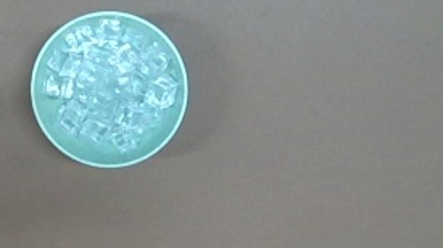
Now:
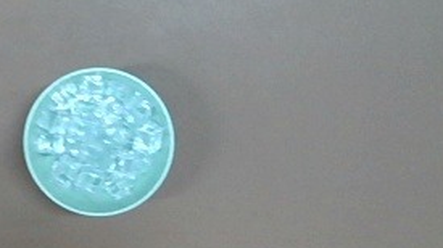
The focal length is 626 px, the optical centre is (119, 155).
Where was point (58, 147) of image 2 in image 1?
[67, 91]
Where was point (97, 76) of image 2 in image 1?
[115, 21]
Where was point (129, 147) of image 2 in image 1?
[140, 99]
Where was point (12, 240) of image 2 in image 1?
[10, 181]
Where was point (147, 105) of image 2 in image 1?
[164, 57]
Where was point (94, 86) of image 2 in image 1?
[110, 31]
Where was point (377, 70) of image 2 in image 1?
[413, 47]
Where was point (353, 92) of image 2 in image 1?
[384, 68]
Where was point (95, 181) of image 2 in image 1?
[101, 130]
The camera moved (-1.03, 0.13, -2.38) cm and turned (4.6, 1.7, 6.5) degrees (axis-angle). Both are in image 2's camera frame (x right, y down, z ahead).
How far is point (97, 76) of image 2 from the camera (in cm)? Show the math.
Match in image 1: (115, 21)
Lens distortion: small
Without the rotation = (115, 21) rotated by (-4.6, -1.7, -6.5) degrees = (84, 75)
Shift in x = 84 - 97 = -13 px
Pixels from centre = 84 - 119 = -35 px
Depth = (focal length * move right - pixels from centre * move ahead) / shift = (626 * (-1.03) - (-35) * (-2.38)) / (-13) = (-644.78 - 83.3) / (-13) = -728.08 / (-13) = 56.0 cm
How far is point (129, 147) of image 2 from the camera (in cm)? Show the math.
Match in image 1: (140, 99)
Lens distortion: small
Without the rotation = (140, 99) rotated by (-4.6, -1.7, -6.5) degrees = (118, 148)
Shift in x = 118 - 129 = -11 px
Pixels from centre = 118 - 119 = -1 px
Depth = (focal length * move right - pixels from centre * move ahead) / shift = (626 * (-1.03) - (-1) * (-2.38)) / (-11) = (-644.78 - 2.38) / (-11) = -647.16 / (-11) = 58.8 cm
